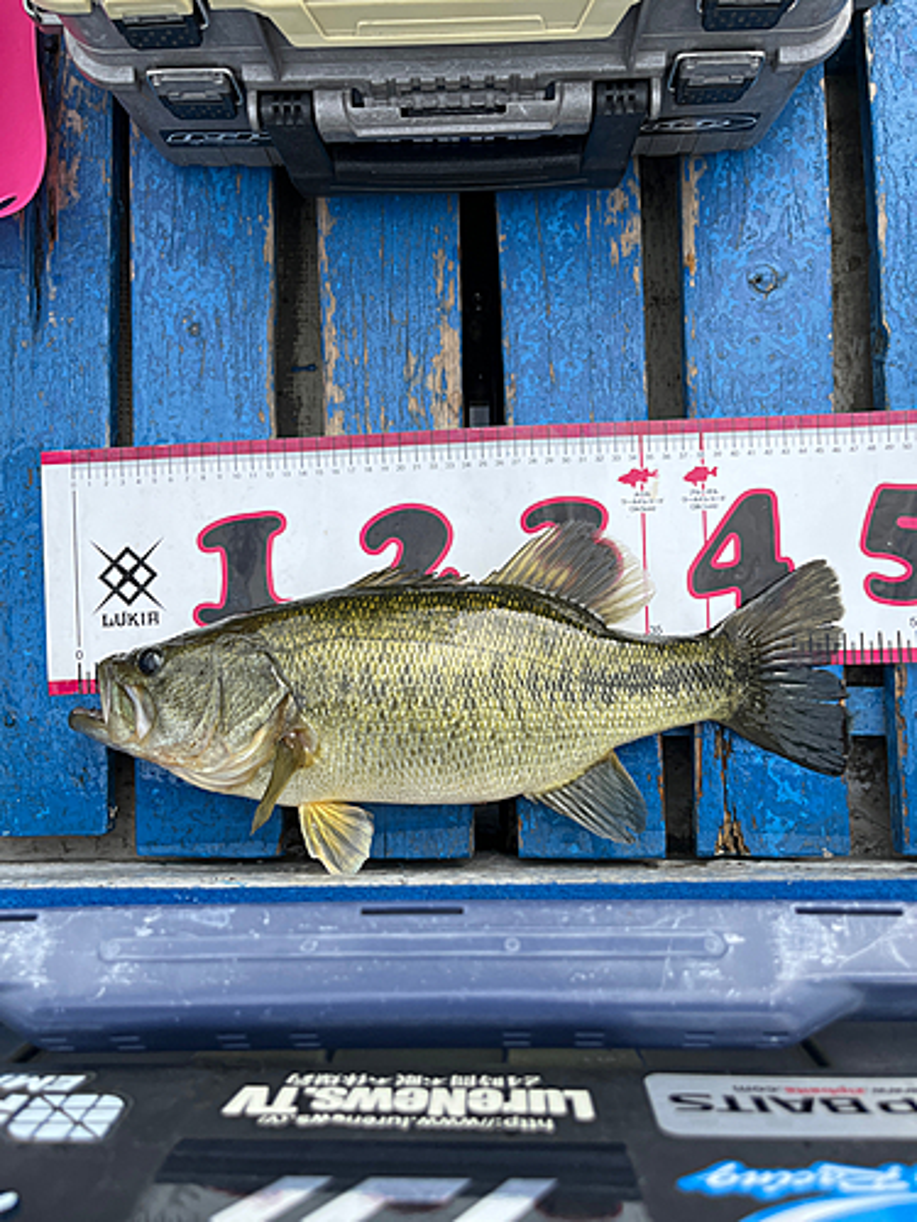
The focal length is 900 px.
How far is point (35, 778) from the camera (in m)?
0.60
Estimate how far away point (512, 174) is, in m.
0.56
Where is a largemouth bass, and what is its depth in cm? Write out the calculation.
Position in the image: (468, 692)
Opposite edges: (72, 722), (827, 656)
Span in the image = √((827 − 72)² + (722 − 656)²) = 758 px
True span ≈ 45.0 cm
Distance = focal length × true span ÷ span in the image = 900 × 45.0 ÷ 758 = 53.4 cm
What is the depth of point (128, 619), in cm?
59.7
